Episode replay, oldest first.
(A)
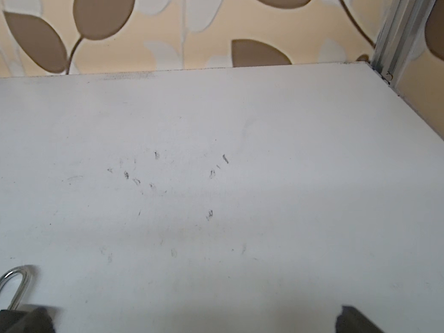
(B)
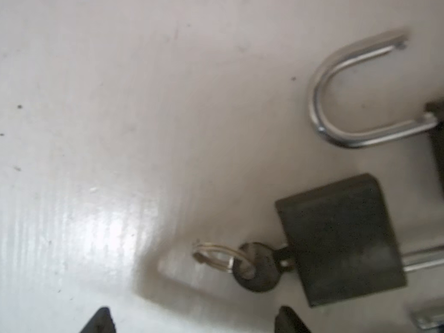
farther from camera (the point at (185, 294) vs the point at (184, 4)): point at (185, 294)
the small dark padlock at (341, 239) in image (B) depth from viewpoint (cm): 9.0
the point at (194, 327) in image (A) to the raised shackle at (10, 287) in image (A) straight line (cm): 13.2
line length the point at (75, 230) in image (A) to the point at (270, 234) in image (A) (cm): 15.5
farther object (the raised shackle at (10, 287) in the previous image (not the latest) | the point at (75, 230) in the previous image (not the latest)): point at (75, 230) in the previous image (not the latest)
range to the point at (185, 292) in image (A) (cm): 19.3
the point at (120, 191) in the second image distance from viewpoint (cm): 10.0
